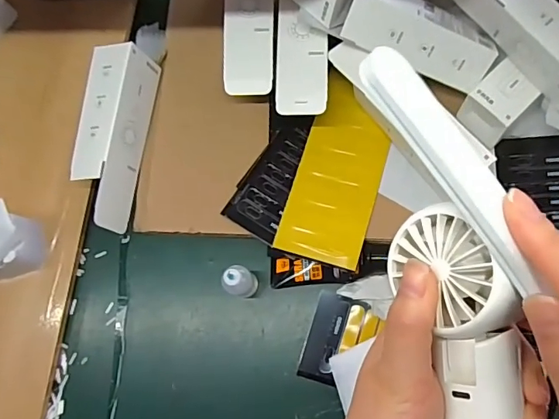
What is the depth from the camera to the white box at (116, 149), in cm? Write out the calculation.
Edges: (132, 43), (94, 223)
True size parallel to the image plane ≈ 23.9 cm
Apparent size = sqrt((132 - 94)^2 + (223 - 43)^2) = 184 px
Focal length ≈ 470 px
Distance = focal length * true size / apparent size = 470 * 23.9 / 184 = 61.0 cm
